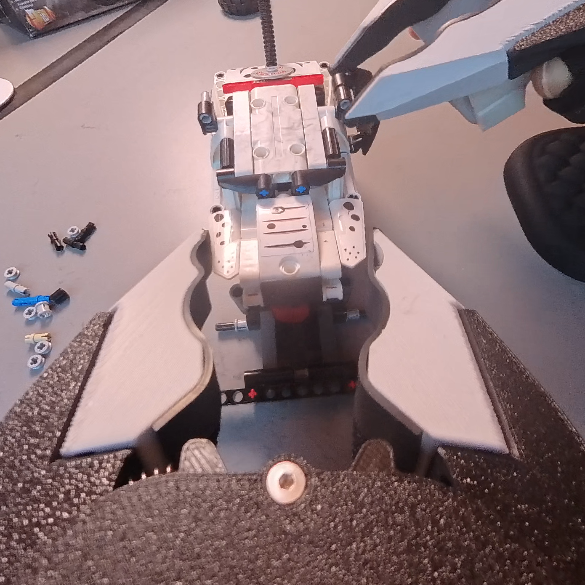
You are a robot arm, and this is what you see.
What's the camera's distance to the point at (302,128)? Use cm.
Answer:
15.0 cm.
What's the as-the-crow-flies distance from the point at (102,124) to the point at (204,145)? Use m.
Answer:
0.102 m.
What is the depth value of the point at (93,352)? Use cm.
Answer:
8.1 cm.
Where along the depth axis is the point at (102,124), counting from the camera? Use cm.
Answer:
29.4 cm.
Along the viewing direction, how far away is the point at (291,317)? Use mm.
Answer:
160 mm.
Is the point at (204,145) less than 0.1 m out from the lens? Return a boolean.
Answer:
False
